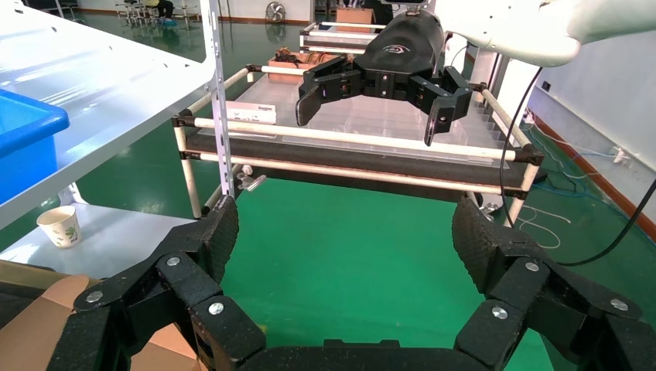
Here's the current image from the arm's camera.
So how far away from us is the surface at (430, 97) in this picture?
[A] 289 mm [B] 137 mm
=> A
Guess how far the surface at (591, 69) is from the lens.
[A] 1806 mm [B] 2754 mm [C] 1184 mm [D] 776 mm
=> B
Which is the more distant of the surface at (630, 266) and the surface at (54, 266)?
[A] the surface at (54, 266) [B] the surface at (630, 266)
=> B
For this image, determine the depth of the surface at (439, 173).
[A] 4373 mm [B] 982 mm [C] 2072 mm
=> B
